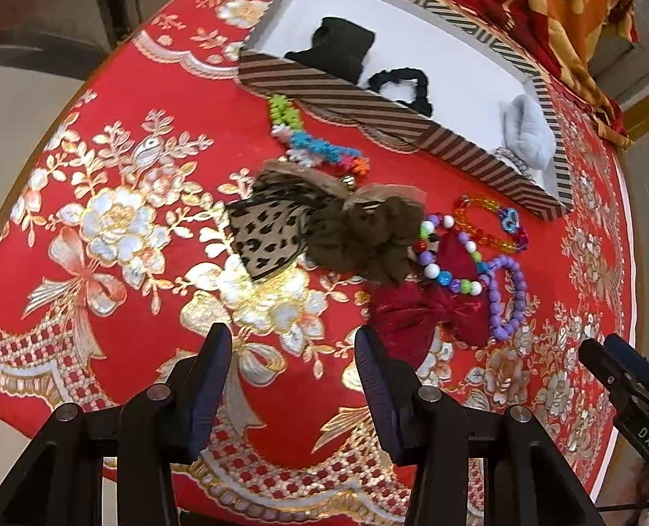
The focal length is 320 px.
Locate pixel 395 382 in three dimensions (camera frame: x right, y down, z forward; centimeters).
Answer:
(2.1, 3.5, 8.8)

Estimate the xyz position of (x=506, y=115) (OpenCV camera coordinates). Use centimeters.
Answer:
(20.5, -15.8, 28.5)

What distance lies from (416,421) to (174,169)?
19.2 cm

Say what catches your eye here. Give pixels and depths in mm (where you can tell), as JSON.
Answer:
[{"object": "brown scrunchie", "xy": [322, 230], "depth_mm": 181}, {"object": "neon bracelet", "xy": [312, 141]}, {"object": "striped tray", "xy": [338, 92], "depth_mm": 202}]

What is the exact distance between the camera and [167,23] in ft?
0.63

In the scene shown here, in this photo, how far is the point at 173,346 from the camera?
16.4cm

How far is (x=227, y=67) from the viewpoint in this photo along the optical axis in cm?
21.1

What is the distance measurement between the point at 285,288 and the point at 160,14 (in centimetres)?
26.2

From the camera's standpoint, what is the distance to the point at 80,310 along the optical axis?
0.492ft

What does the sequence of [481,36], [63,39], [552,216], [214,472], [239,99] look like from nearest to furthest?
[214,472]
[239,99]
[552,216]
[481,36]
[63,39]

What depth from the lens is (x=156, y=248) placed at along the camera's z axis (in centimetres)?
17.2

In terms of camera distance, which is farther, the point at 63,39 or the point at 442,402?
the point at 63,39

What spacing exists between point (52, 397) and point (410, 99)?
35.7 centimetres

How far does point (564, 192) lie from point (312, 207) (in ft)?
0.89

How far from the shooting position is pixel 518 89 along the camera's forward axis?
0.33 meters

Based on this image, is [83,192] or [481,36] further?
[481,36]

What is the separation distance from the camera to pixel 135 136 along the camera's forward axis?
0.591 ft

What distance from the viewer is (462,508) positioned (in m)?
0.04
